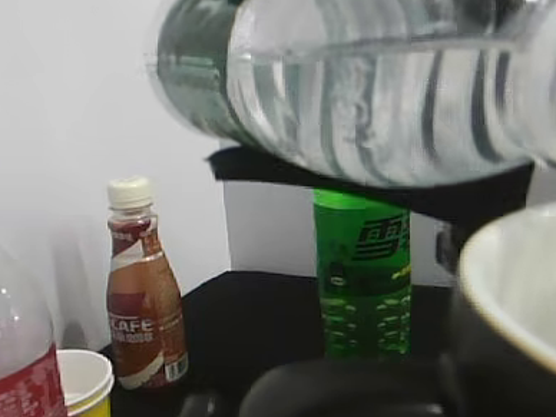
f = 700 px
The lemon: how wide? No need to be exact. no lemon in view
